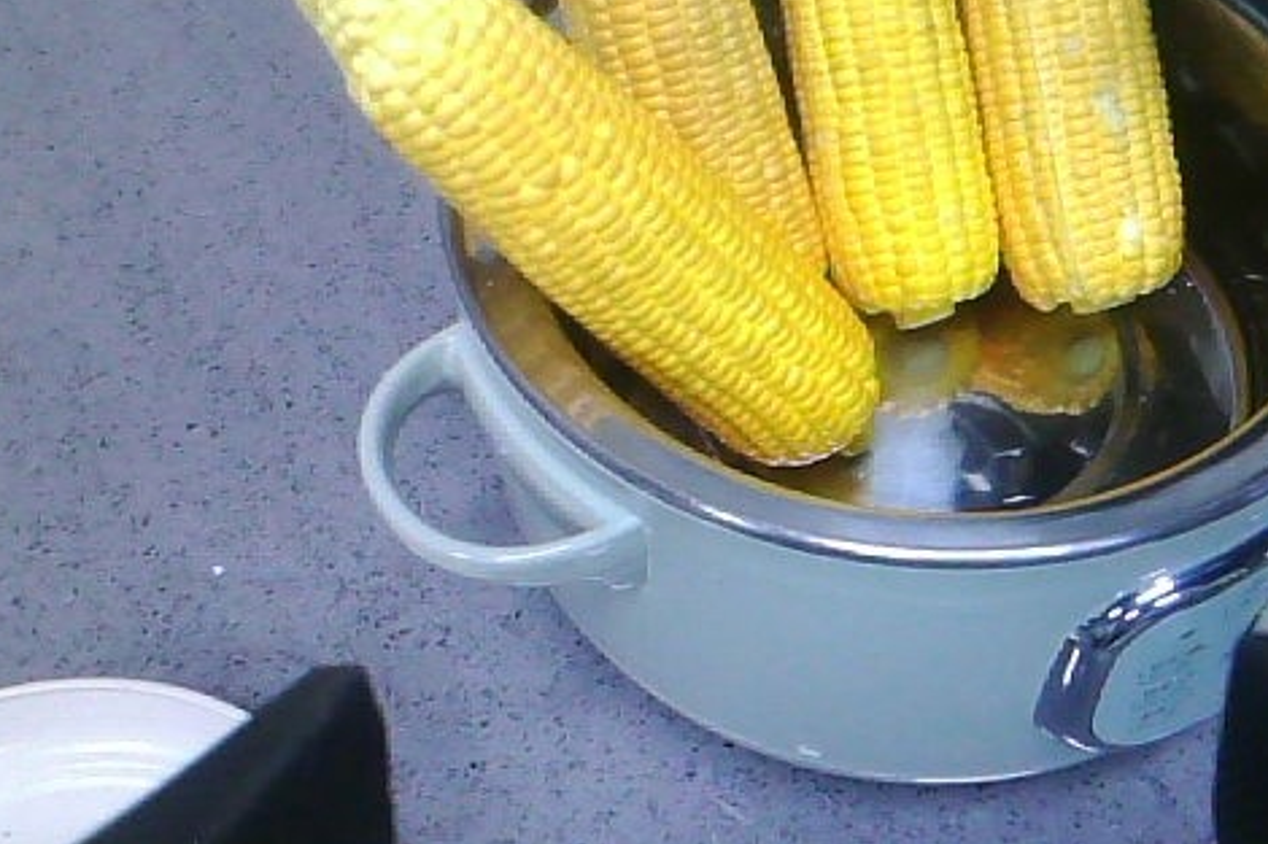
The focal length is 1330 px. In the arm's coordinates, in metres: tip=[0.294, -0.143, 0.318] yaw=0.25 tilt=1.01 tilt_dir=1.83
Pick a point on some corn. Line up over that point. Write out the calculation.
Corn: at (557, 168)
Going straight down, the gripper lands: below the picture
Gap right in the picture ~ -0.050 m
Gap up in the picture ~ 0.156 m
Picture right, in the arm's axes = (cos(yaw), sin(yaw)) = (cos(0.25), sin(0.25)) = (0.969, 0.247)
Picture up, in the arm's axes = (-sin(yaw), cos(yaw)) = (-0.247, 0.969)
Move = gap right * picture right + gap up * picture up = -0.050 * (0.969, 0.247) + 0.156 * (-0.247, 0.969) = (-0.087, 0.139) m
Target = tip + move = (0.294, -0.143) + (-0.087, 0.139) = (0.207, -0.004) m
Distance to move = sqrt((-0.087)**2 + 0.139**2) = 0.164 m
Already lined up (within 0.02 m)? 0.164 >= 0.02, so no
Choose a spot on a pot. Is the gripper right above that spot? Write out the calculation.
Pot: at (1013, 591)
Going straight down, the gripper lands: below the picture
Gap right in the picture ~ 0.044 m
Gap up in the picture ~ 0.078 m
Picture right, in the arm's axes = (cos(yaw), sin(yaw)) = (cos(0.25), sin(0.25)) = (0.969, 0.247)
Picture up, in the arm's axes = (-sin(yaw), cos(yaw)) = (-0.247, 0.969)
Move = gap right * picture right + gap up * picture up = 0.044 * (0.969, 0.247) + 0.078 * (-0.247, 0.969) = (0.023, 0.086) m
Target = tip + move = (0.294, -0.143) + (0.023, 0.086) = (0.317, -0.057) m
Distance to move = sqrt(0.023**2 + 0.086**2) = 0.089 m
Lined up (within 0.02 m)? 0.089 >= 0.02, so no
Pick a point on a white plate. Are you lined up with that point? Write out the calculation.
White plate: at (66, 753)
Going straight down, the gripper lands: below the picture
Gap right in the picture ~ -0.198 m
Gap up in the picture ~ 0.091 m
Picture right, in the arm's axes = (cos(yaw), sin(yaw)) = (cos(0.25), sin(0.25)) = (0.969, 0.247)
Picture up, in the arm's axes = (-sin(yaw), cos(yaw)) = (-0.247, 0.969)
Move = gap right * picture right + gap up * picture up = -0.198 * (0.969, 0.247) + 0.091 * (-0.247, 0.969) = (-0.214, 0.039) m
Target = tip + move = (0.294, -0.143) + (-0.214, 0.039) = (0.080, -0.104) m
Distance to move = sqrt((-0.214)**2 + 0.039**2) = 0.218 m
Lined up (within 0.02 m)? 0.218 >= 0.02, so no
